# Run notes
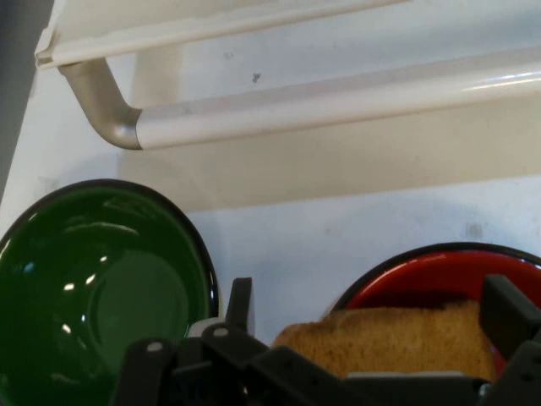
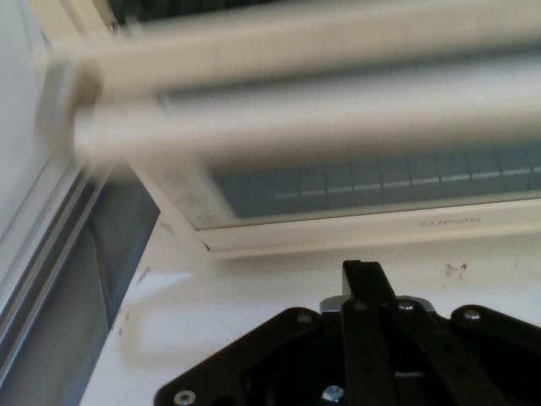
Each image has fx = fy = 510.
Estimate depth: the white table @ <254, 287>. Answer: About 45.9cm.
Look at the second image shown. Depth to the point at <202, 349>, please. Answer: About 43.2cm.
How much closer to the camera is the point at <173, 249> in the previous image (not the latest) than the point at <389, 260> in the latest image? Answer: 11.6cm.
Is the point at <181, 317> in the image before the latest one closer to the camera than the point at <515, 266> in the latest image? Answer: Yep.
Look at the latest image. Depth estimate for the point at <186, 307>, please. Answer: About 46.0cm.
